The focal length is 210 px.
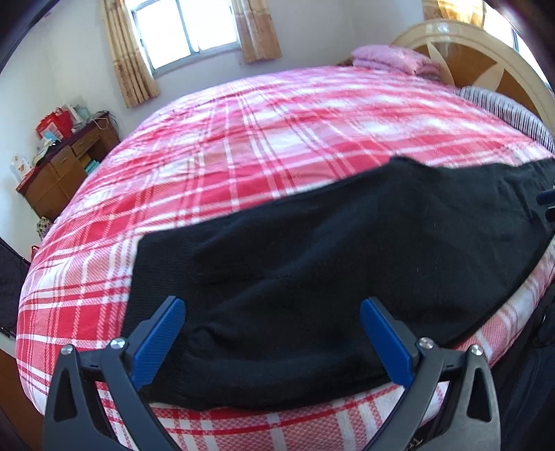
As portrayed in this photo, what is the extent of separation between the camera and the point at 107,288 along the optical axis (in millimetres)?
134

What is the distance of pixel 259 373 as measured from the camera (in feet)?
0.275

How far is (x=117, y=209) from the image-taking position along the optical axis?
0.212 meters

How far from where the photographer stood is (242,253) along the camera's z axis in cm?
13.2

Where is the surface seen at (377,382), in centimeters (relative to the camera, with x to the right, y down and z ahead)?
(5.7, 7.8, 8.3)

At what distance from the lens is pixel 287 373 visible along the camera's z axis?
8.3 centimetres

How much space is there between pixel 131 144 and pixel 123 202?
11.44 inches

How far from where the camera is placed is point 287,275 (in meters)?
0.116

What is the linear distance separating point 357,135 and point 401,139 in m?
0.068

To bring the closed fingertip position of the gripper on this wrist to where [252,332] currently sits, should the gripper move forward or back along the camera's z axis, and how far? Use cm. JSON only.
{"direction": "back", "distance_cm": 3.2}

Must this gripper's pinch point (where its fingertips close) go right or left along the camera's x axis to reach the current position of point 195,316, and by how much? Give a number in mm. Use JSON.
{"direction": "left", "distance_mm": 43}

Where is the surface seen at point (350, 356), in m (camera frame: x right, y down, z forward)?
(0.038, 0.058, 0.085)

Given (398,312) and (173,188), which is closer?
(398,312)

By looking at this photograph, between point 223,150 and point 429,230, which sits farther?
point 223,150

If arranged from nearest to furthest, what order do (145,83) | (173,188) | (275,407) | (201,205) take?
(275,407), (201,205), (173,188), (145,83)

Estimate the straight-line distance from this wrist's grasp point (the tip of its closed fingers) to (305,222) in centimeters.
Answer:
5.1

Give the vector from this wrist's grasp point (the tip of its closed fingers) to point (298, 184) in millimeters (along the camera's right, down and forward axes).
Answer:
(26, -83, 63)

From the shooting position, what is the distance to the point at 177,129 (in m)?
0.417

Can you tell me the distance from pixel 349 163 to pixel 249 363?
203 millimetres

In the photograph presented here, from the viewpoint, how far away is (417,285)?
10.9 cm

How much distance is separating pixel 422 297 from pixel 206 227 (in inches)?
6.09

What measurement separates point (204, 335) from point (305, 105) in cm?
44.0

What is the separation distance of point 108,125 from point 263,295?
7.800ft

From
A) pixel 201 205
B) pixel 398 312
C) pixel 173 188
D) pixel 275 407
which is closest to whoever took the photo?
pixel 275 407

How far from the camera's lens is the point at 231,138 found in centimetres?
30.2

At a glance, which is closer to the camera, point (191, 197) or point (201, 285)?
point (201, 285)

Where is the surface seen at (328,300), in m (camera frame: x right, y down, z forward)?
(0.031, 0.035, 0.108)
